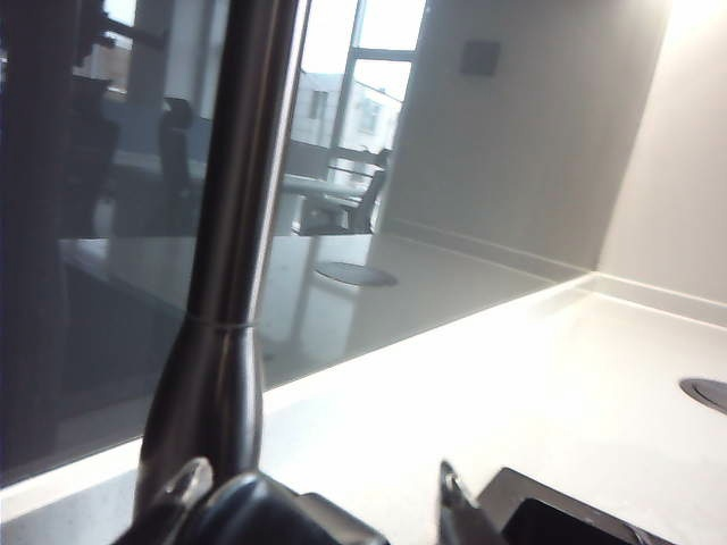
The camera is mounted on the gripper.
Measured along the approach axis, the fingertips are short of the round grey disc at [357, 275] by 11.6in.
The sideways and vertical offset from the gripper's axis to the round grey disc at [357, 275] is 0.2in left and 4.8in down.
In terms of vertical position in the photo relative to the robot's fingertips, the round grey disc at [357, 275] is further up.
